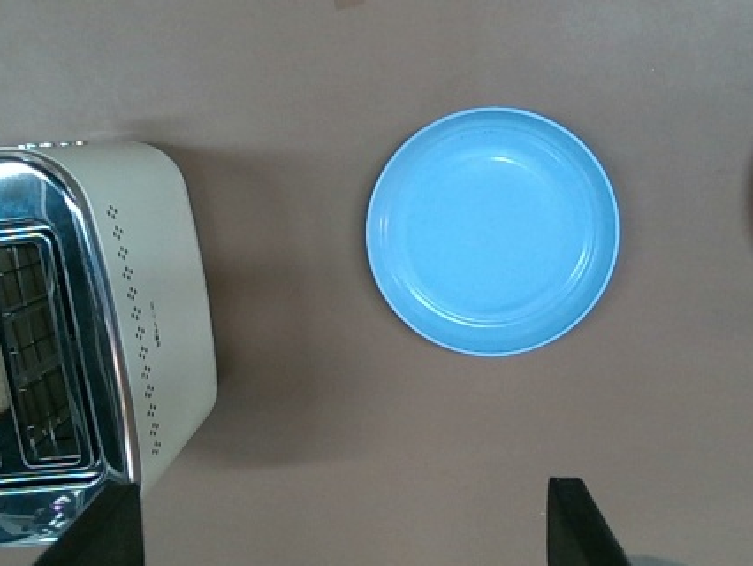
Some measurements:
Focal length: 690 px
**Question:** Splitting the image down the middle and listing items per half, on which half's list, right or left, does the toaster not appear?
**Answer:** Right.

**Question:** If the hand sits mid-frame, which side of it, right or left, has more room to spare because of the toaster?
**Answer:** Right.

